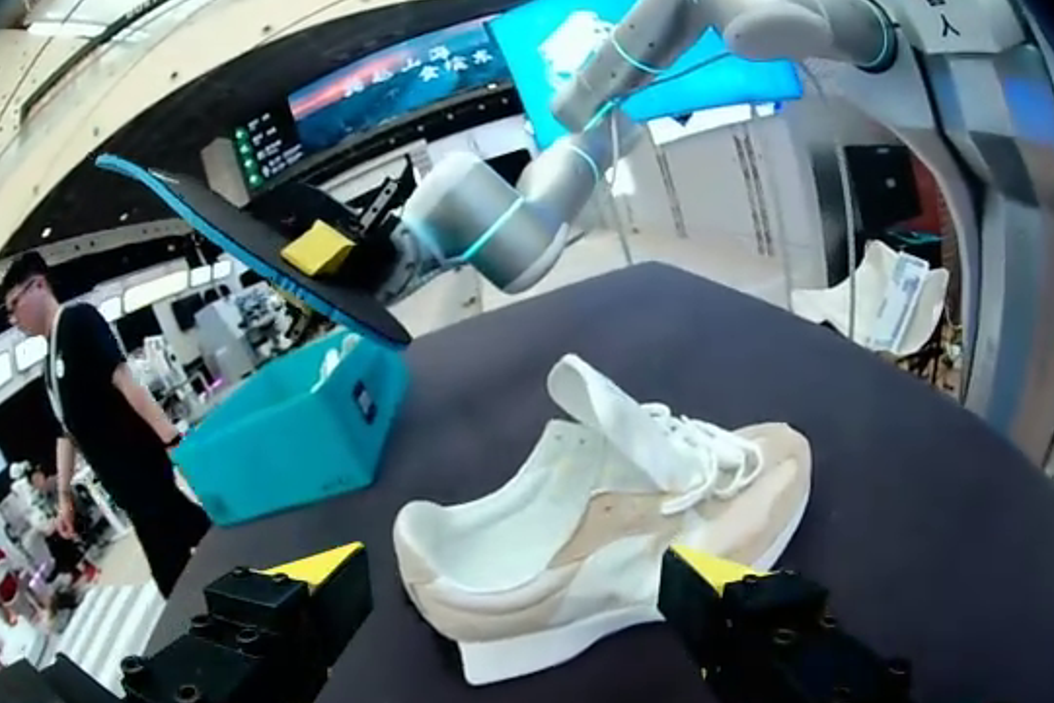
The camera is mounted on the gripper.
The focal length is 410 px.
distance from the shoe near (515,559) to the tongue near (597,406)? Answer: 11.2 cm
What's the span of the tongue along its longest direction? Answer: 9.7 cm
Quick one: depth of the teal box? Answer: 44.4 cm
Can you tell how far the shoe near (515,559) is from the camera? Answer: 22.6 cm
